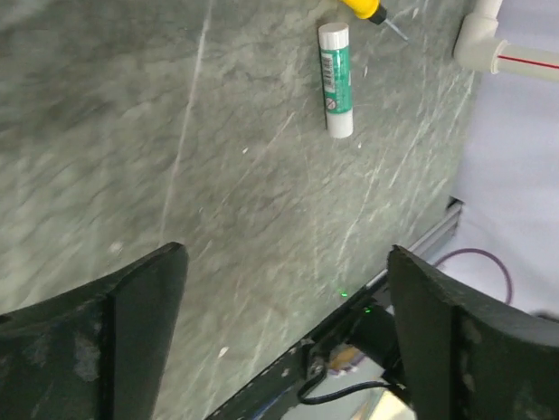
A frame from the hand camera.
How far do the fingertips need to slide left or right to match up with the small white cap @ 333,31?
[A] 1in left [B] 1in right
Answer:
B
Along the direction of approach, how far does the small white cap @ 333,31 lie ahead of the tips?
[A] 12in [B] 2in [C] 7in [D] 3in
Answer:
C
